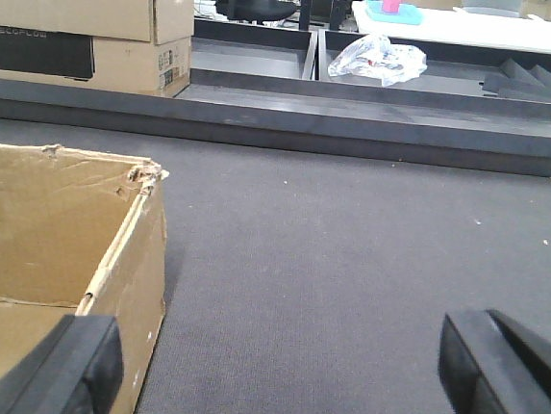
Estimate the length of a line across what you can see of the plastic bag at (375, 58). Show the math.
True size ≈ 28.7 cm
Edge pixels: (340, 52), (426, 69)
Apparent size = √((426 - 340)² + (69 - 52)²) = 88 px
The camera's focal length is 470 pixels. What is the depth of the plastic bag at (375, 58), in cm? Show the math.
Depth = focal length × true size / apparent size = 470 × 28.7 / 88 = 153.3 cm
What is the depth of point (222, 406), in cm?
44.0
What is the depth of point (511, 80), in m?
1.516
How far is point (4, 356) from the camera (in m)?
0.458
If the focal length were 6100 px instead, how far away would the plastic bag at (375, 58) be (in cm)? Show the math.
Depth = focal length × true size / apparent size = 6100 × 28.7 / 88 = 1989.4 cm
